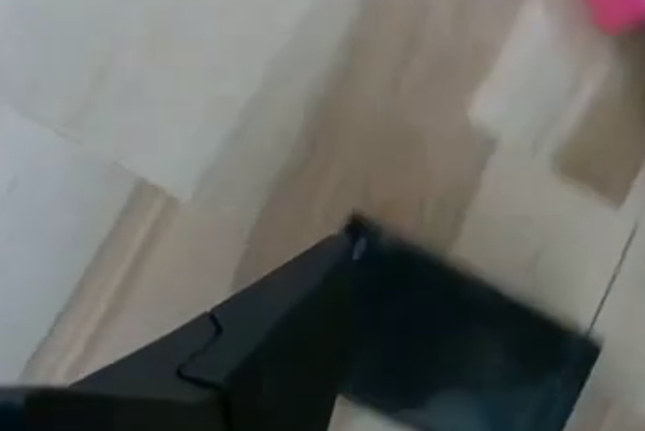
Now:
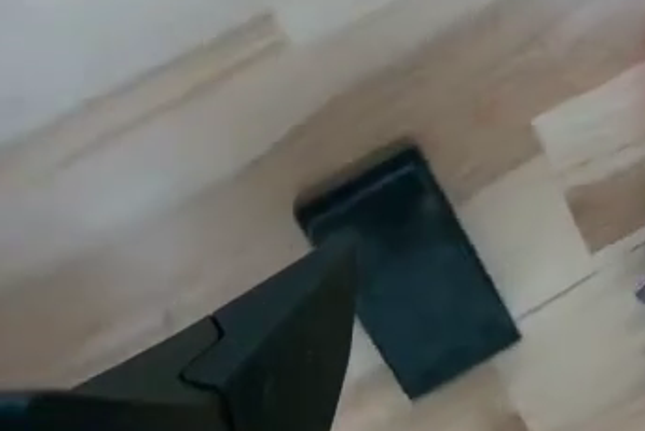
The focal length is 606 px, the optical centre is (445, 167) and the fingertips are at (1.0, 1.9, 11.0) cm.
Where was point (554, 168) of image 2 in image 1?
[524, 145]
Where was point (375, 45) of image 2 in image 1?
[264, 146]
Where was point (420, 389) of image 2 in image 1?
out of view
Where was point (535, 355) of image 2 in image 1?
[638, 364]
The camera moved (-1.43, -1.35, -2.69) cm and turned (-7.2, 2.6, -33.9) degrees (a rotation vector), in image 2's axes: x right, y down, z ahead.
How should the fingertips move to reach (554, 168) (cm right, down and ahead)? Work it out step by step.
Same point in image 1: (524, 145)
Lens distortion: small
With the camera's turn undone = (524, 145) rotated by (7.2, -2.6, 33.9) degrees = (519, 113)
Shift in y = 113 - 168 = -55 px
Pixels from centre = 113 - 167 = -54 px
Depth = (focal length · move down - pixels from centre · move ahead) / shift = (606 · (-1.35) - (-54) · (-2.69)) / (-55) = (-818.1 - 145.26) / (-55) = -963.36 / (-55) = 17.5 cm
Right of the camera = (x - centre x) · depth / focal length = (554 - 445) · 17.5 / 606 = 3.1 cm
Down from the camera = (y - centre y) · depth / focal length = (168 - 167) · 17.5 / 606 = 0.0 cm
From the fingertips = (right, down, depth) - fingertips = (3.1, 0.0, 17.5) - (1.0, 1.9, 11.0) = (2.1, -1.9, 6.5) cm
If I closed now, would that point be between the fingertips? no
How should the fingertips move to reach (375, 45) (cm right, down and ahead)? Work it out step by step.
Same point in image 1: (264, 146)
Lens distortion: small
With the camera's turn undone = (264, 146) rotated by (7.2, -2.6, 33.9) degrees = (297, -37)
Shift in y = -37 - 45 = -82 px
Pixels from centre = -37 - 167 = -204 px
Depth = (focal length · move down - pixels from centre · move ahead) / shift = (606 · (-1.35) - (-204) · (-2.69)) / (-82) = (-818.1 - 548.76) / (-82) = -1366.86 / (-82) = 16.7 cm
Right of the camera = (x - centre x) · depth / focal length = (375 - 445) · 16.7 / 606 = -1.9 cm
Down from the camera = (y - centre y) · depth / focal length = (45 - 167) · 16.7 / 606 = -3.4 cm
From the fingertips = (right, down, depth) - fingertips = (-1.9, -3.4, 16.7) - (1.0, 1.9, 11.0) = (-2.9, -5.3, 5.7) cm
If I closed now, would that point be between the fingertips? no
